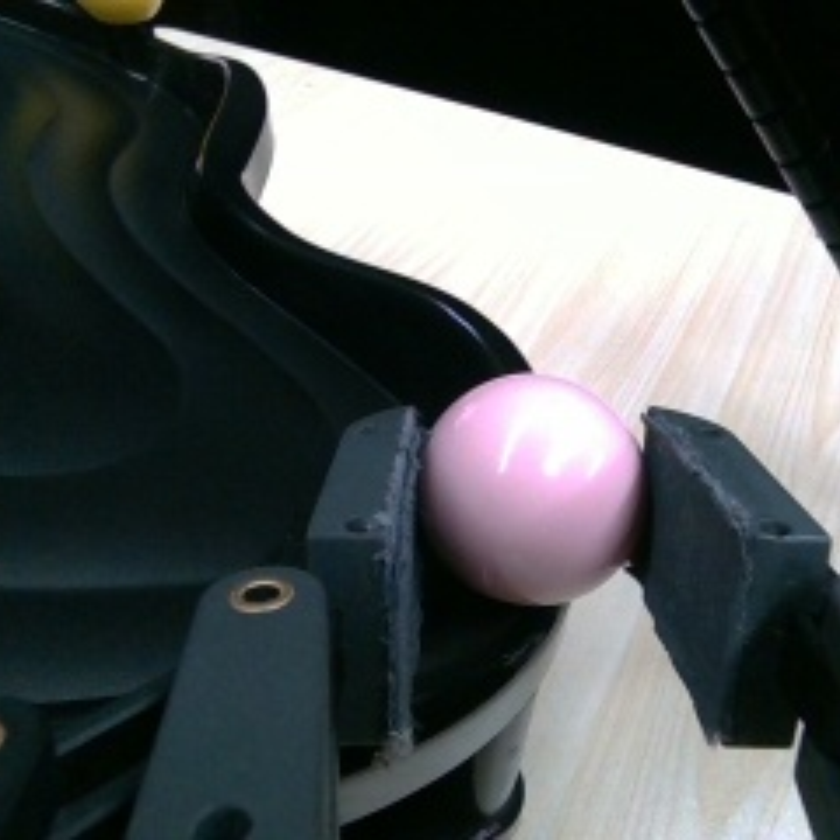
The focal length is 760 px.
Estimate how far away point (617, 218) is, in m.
0.408
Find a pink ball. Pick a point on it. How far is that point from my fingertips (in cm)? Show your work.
Where the fingertips would meet: at (530, 471), depth: about 11.4 cm
Pink ball: at (533, 484), depth: about 9.1 cm
Forward = object depth - fingertip depth = 9.1 - 11.4 = -2.3 cm
Right of the fingertips: about -0.2 cm
Down from the fingertips: about 0.0 cm
Straight-line distance = sqrt(forward^2 + right^2 + down^2) = sqrt((-2.3)^2 + (-0.2)^2 + 0.0^2) = 2.3 cm
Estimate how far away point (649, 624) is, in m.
0.239
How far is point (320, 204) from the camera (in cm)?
40.3
